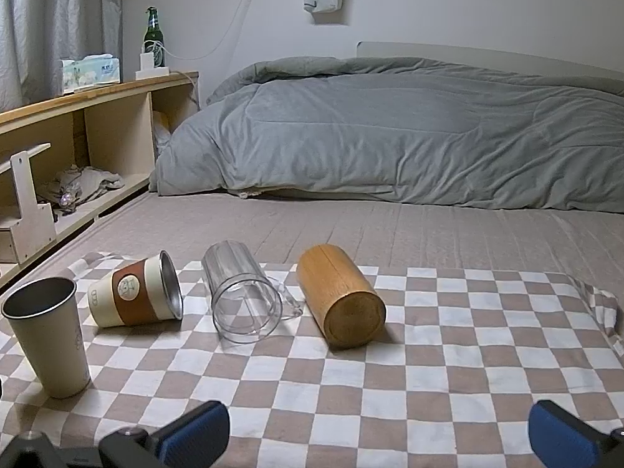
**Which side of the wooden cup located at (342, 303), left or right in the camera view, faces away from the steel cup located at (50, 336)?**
right

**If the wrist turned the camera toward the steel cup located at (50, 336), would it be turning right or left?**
left

